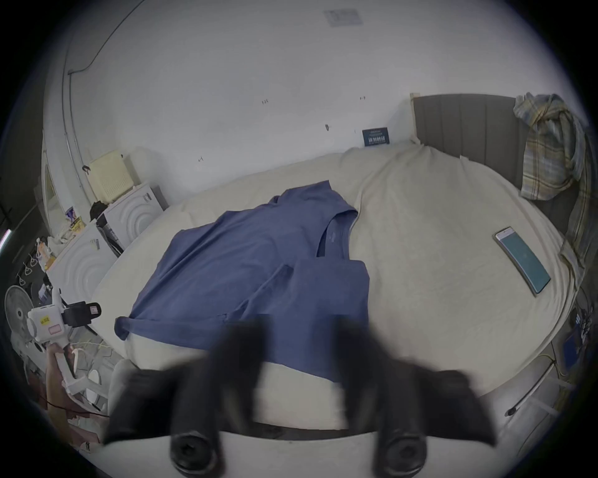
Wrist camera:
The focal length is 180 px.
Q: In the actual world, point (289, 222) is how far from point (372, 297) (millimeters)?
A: 274 mm
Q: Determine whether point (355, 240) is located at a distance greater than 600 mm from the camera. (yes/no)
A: no
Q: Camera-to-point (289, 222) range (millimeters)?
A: 440 mm
